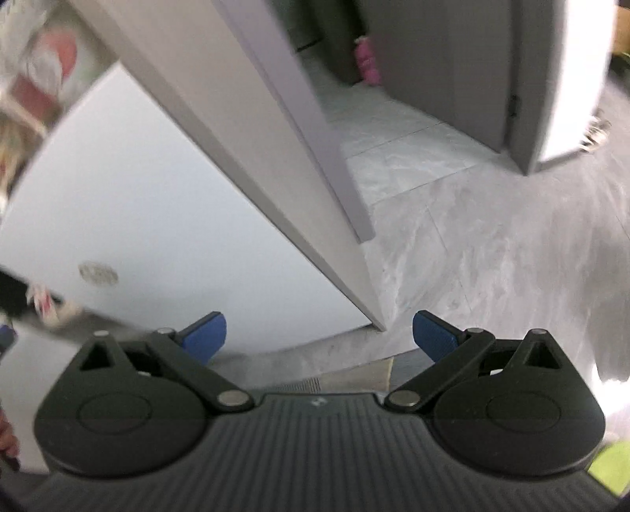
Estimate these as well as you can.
[request] In this picture, how far from the camera is point [521, 101]?
[reply] 732 millimetres.
[request] Along the viewing direction, how far away is point [373, 329]?
[reply] 939 millimetres.
[request] Which is farther from the spot the photo was taken from, point [338, 302] or point [175, 260]?
[reply] Point [338, 302].
[request] How far apart, point to point, are point [175, 260] and point [455, 103]?
[reply] 1183 millimetres.
[request] From the camera, how far is point [88, 167]?
[reply] 191 millimetres.
[request] Tell me the distance from the viewpoint to point [379, 258].
[reply] 1041 millimetres.
[request] How far is point [455, 103] from me, looking through this camera?
[reply] 1026 millimetres.
